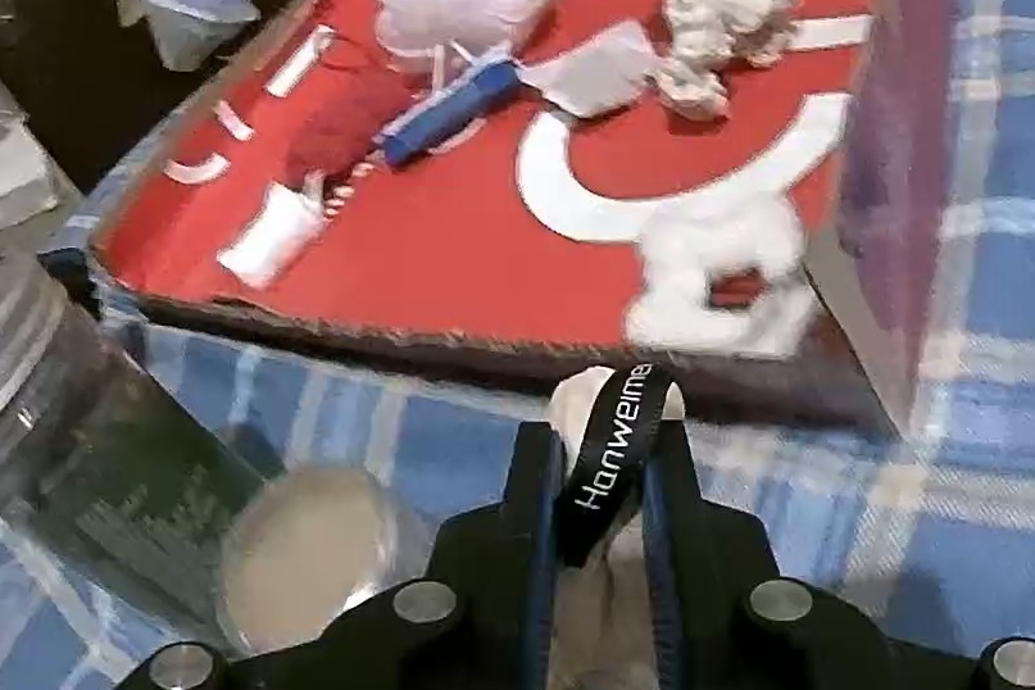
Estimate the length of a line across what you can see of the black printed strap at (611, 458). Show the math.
Actual size ≈ 3.4 cm
Opposite edges: (569, 566), (649, 363)
Apparent size = sqrt((649 - 569)^2 + (566 - 363)^2) = 218 px
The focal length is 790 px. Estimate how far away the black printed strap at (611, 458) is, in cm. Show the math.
Distance = focal length * actual size / apparent size = 790 * 3.4 / 218 = 12.3 cm
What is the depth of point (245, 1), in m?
1.33
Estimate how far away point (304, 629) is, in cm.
11.0
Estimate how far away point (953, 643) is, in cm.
13.3
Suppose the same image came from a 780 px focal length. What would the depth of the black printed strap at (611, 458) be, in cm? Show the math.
Distance = focal length * actual size / apparent size = 780 * 3.4 / 218 = 12.2 cm
